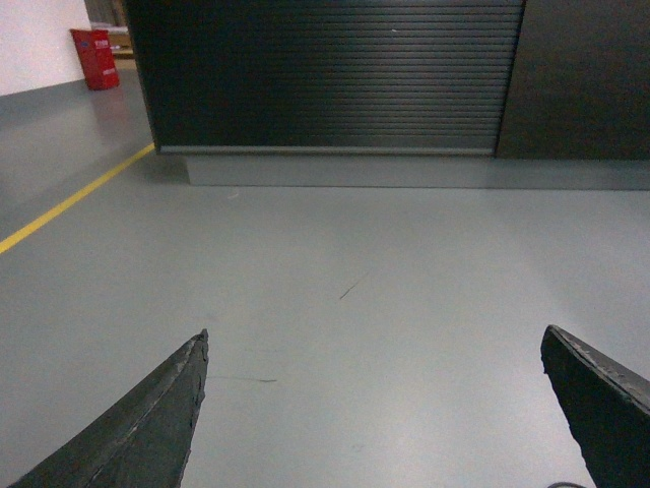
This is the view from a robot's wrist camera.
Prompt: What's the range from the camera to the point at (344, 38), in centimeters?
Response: 142.0 centimeters

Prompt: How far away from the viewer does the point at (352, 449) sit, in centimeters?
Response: 70.1 centimeters

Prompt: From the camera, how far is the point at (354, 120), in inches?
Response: 61.4 inches

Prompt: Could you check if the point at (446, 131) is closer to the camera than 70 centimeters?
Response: no

